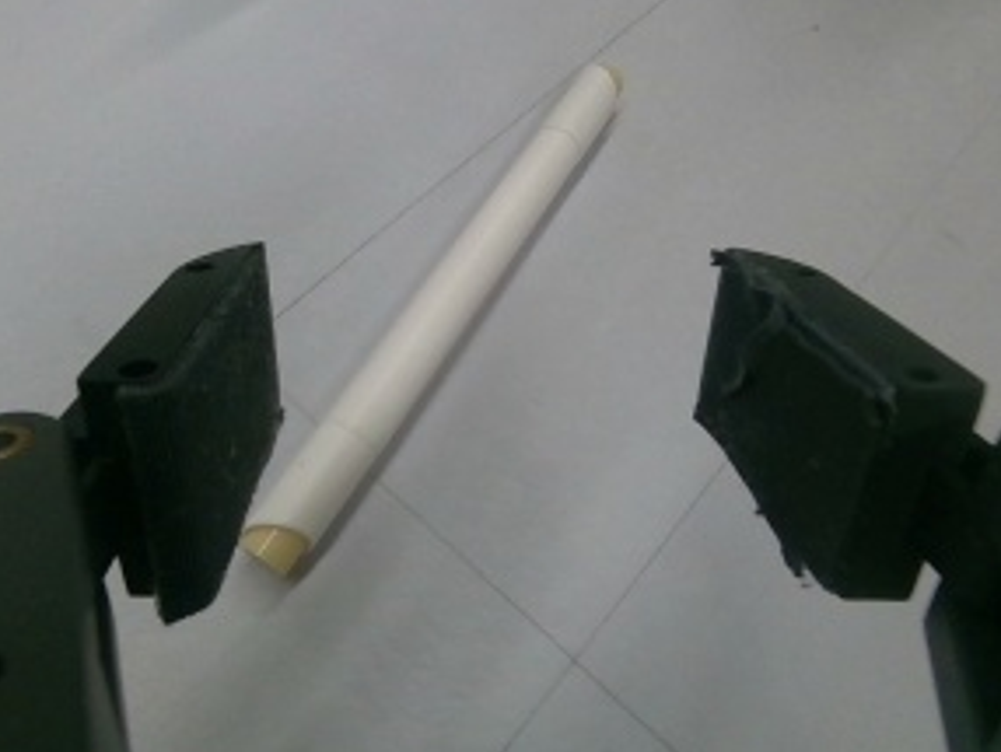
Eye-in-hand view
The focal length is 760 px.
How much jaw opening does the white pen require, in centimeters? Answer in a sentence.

To grasp the white pen, the gripper must open about 1.2cm.

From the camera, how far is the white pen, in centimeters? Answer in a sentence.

The distance between the lens and the white pen is 16.4cm.

